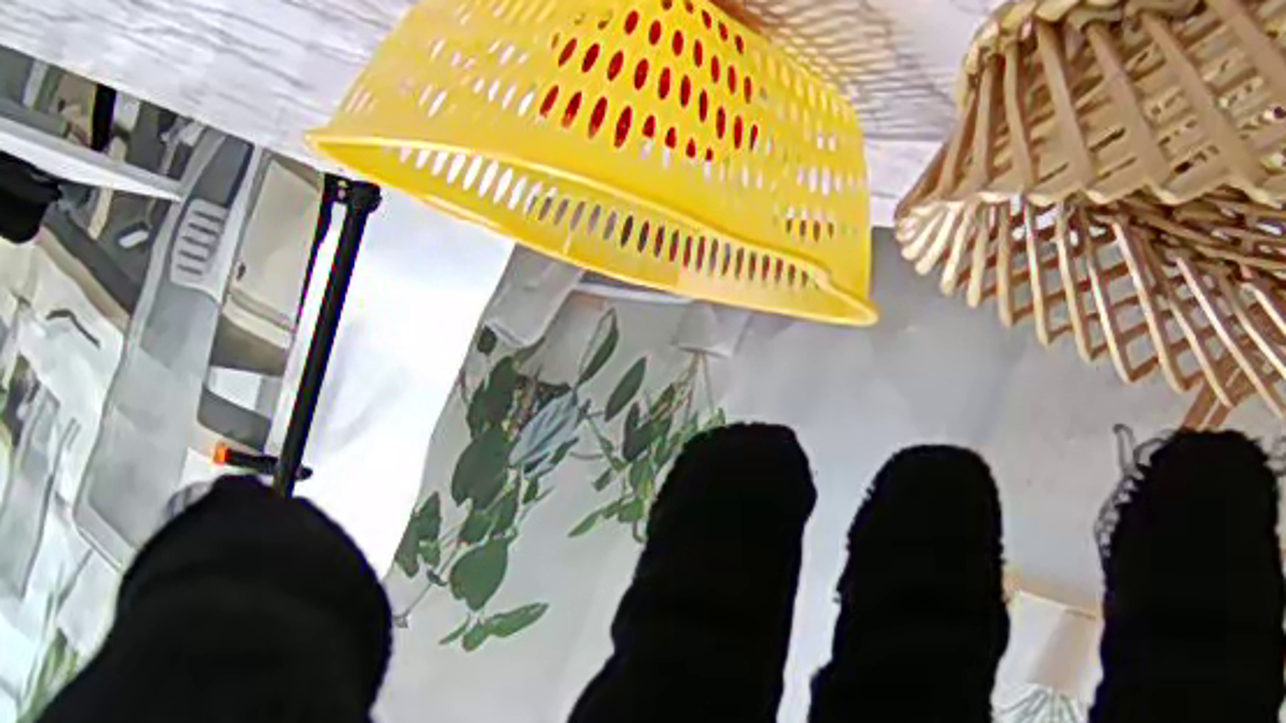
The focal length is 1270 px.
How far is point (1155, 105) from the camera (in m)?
0.20
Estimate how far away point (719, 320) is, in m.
1.01
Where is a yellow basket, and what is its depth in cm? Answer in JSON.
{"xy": [571, 105], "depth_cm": 33.3}
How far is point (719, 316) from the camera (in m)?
1.01
